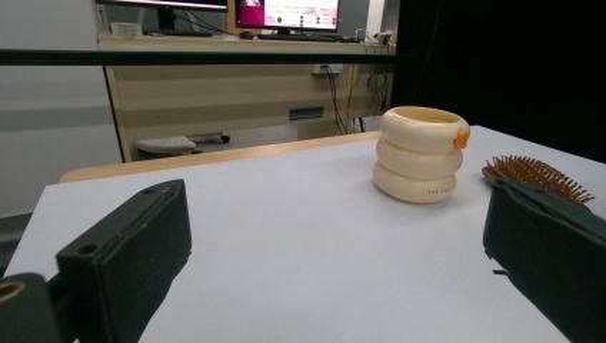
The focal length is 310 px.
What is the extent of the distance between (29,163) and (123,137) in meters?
0.340

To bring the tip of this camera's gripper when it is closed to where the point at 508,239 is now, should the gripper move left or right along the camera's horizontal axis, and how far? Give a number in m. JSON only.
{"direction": "right", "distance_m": 0.045}

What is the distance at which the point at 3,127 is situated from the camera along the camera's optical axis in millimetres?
1124

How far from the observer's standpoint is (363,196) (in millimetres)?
387

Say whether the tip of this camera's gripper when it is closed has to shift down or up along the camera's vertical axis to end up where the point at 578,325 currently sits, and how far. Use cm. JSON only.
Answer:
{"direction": "down", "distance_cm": 2.5}

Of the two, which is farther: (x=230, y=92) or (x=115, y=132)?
(x=230, y=92)

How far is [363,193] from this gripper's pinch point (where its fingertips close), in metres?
0.287

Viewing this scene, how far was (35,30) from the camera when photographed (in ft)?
3.482

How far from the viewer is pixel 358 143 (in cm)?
57.0

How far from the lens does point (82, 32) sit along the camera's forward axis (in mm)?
1118

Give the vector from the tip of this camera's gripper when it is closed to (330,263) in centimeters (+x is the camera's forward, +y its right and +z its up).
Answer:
(15.7, 1.4, -7.3)

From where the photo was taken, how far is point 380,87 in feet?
6.065

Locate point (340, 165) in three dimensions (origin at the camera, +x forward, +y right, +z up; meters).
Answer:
(0.473, 0.056, 0.010)

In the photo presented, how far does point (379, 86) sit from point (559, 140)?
3.023 feet

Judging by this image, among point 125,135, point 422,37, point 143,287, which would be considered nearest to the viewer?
point 143,287

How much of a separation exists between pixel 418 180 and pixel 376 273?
140 millimetres

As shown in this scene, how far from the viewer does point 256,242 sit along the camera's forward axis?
292mm

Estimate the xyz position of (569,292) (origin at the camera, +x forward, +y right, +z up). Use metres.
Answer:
(0.067, 0.058, -0.026)

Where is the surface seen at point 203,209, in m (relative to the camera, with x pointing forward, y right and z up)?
(0.341, -0.110, -0.042)

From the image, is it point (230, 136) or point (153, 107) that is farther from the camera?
point (230, 136)

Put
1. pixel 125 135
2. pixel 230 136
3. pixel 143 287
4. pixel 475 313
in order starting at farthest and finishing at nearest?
pixel 230 136 → pixel 125 135 → pixel 475 313 → pixel 143 287

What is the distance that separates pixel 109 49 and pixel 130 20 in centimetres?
78.5

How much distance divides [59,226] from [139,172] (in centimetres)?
16.4

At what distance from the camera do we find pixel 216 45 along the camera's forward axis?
4.366 feet

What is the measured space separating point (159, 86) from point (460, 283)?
4.557 ft

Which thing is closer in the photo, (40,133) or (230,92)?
(40,133)

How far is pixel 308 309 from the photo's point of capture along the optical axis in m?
0.224
